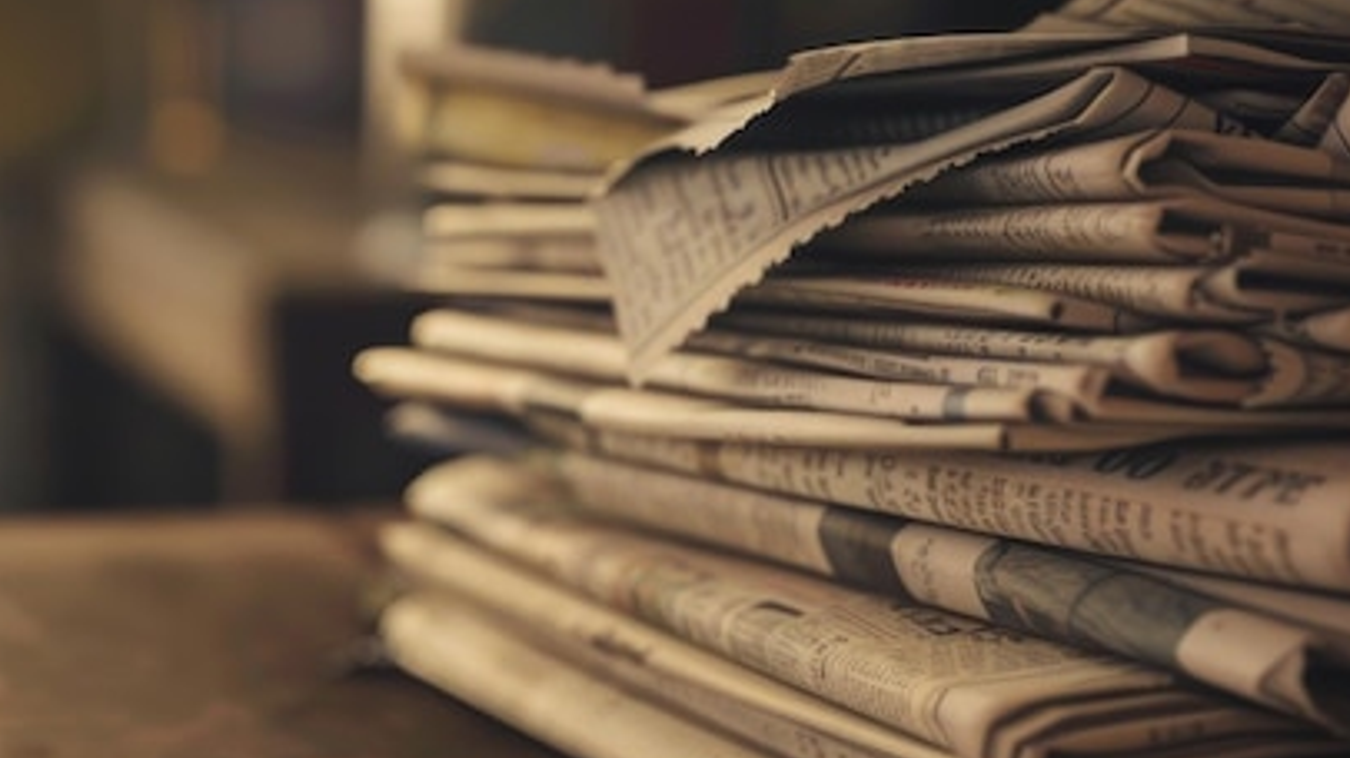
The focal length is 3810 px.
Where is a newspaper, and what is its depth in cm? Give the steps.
Location: (879, 653)
Endpoints: (407, 500), (1305, 753)
Size in pixels = √((1305 − 407)² + (753 − 500)²) = 933 px
Actual size ≈ 26.5 cm
Depth = focal length × actual size / size in pixels = 3810 × 26.5 / 933 = 108.2 cm
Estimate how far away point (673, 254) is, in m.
1.18
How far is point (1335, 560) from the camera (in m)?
0.99
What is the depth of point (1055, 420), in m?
1.04
